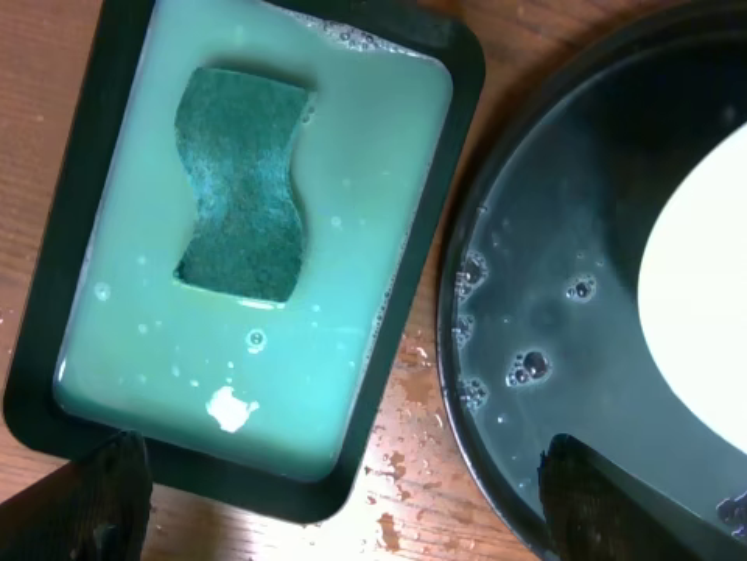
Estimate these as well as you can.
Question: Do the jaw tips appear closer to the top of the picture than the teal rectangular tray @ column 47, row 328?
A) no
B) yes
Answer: A

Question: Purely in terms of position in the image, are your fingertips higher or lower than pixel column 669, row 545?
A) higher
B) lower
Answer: A

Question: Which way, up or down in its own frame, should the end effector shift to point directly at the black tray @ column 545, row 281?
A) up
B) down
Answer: B

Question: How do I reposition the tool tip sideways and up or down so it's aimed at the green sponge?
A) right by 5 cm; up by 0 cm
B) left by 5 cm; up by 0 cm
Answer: B

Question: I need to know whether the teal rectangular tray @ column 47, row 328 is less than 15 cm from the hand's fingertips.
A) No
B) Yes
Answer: A

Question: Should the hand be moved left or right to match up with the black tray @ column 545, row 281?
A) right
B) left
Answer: A

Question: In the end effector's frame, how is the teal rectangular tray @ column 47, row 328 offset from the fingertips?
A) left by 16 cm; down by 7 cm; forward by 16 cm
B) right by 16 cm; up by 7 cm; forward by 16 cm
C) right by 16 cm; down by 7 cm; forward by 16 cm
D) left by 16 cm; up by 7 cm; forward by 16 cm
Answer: A

